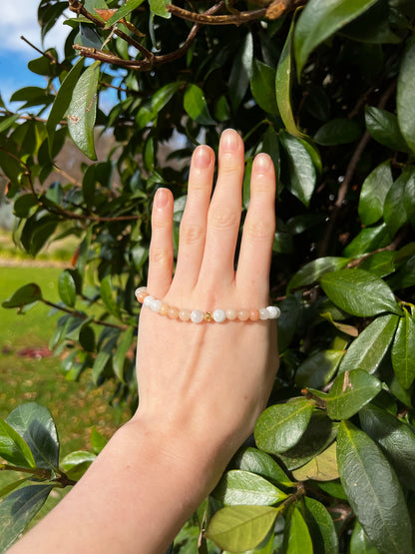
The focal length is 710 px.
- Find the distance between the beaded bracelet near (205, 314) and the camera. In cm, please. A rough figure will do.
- About 42 cm from the camera.
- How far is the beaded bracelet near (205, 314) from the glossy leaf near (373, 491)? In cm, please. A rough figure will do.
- Close to 14 cm.
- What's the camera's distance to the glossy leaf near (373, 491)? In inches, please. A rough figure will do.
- The glossy leaf near (373, 491) sits about 14 in away.
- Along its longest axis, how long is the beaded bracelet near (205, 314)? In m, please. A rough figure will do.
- Roughly 0.08 m.
